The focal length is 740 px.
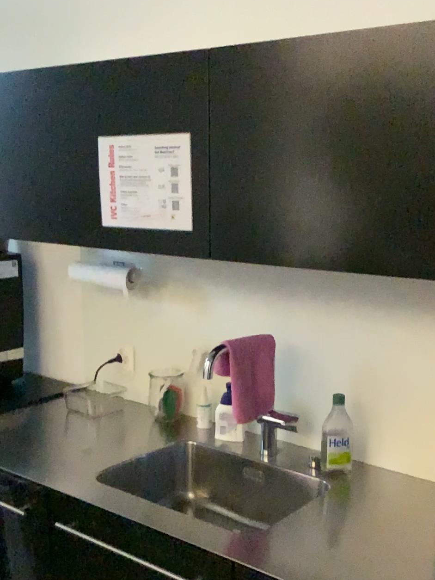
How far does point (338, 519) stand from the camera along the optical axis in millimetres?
1605

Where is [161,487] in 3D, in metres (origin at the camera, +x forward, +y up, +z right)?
(1.99, -0.54, -0.15)

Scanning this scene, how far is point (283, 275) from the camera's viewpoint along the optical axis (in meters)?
1.97

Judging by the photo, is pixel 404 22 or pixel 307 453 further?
pixel 307 453

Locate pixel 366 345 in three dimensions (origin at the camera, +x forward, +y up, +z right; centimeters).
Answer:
(184, -14, 37)

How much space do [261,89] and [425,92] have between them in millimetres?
360

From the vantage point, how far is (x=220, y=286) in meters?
2.12

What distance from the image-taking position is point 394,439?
182cm

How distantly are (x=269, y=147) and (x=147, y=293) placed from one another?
89 cm

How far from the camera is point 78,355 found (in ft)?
8.38

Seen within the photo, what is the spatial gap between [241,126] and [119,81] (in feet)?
1.24

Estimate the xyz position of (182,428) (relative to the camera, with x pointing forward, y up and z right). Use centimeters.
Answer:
(216, -41, -10)

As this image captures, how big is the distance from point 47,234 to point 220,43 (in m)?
0.69

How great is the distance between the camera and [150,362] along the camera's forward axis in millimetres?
2329

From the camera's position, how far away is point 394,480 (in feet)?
5.99

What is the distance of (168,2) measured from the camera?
211 cm

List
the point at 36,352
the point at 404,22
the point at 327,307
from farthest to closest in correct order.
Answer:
the point at 36,352 → the point at 327,307 → the point at 404,22

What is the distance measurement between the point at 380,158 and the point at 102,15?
4.10 ft

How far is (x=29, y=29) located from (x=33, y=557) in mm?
1667

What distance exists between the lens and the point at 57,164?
6.45 feet

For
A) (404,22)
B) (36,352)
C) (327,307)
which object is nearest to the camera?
(404,22)

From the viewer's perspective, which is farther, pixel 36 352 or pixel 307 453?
pixel 36 352
